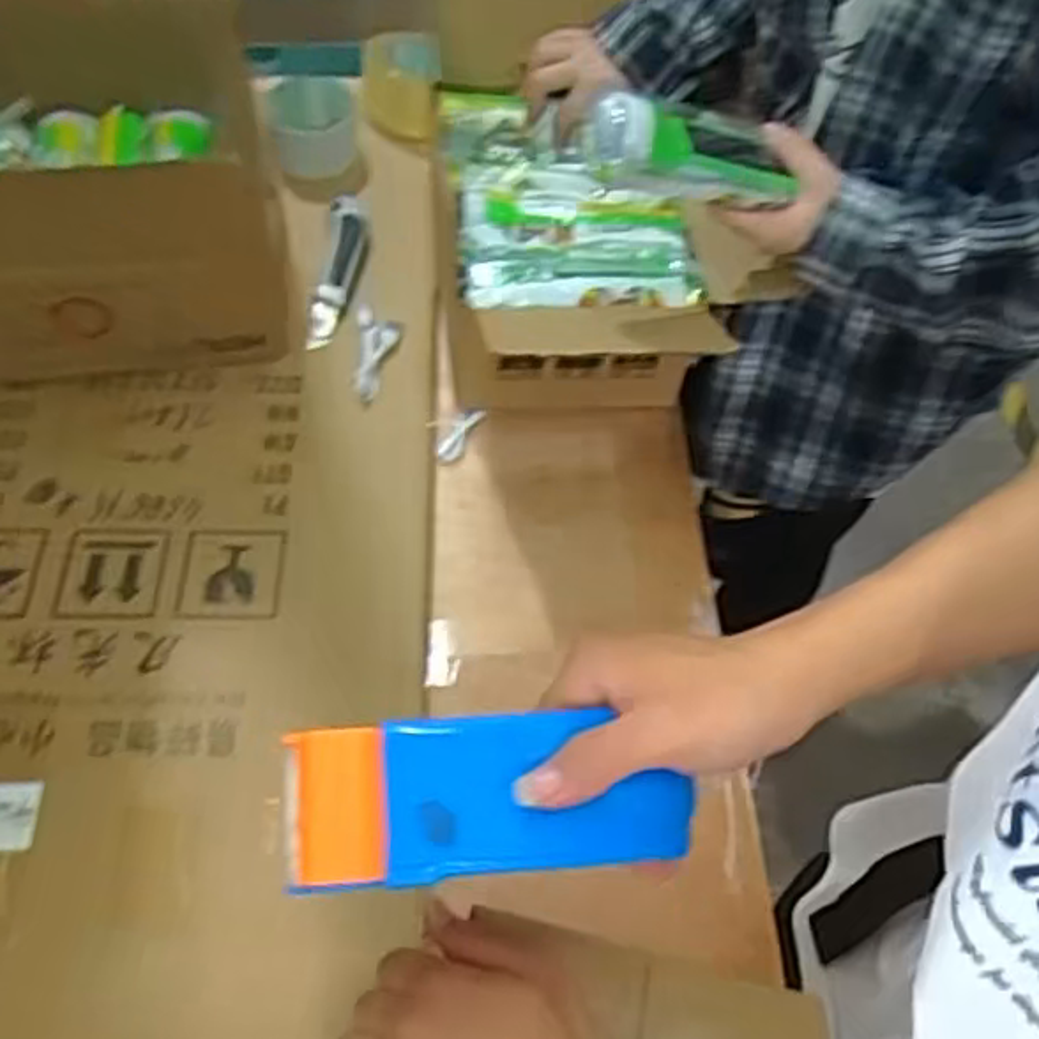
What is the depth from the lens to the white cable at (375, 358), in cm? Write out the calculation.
Opposite edges: (369, 307), (366, 405)
Real size across the view ≈ 7.7 cm
Size in the image = √((369 - 366)² + (405 - 307)²) = 98 px
Focal length ≈ 1050 px
Depth = focal length × real size / size in the image = 1050 × 7.7 / 98 = 82.5 cm
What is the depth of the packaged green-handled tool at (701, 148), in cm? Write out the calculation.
Opposite edges: (578, 135), (796, 180)
Real size across the view ≈ 14.0 cm
Size in the image = √((796 - 578)² + (180 - 135)²) = 223 px
Depth = focal length × real size / size in the image = 1050 × 14.0 / 223 = 65.9 cm
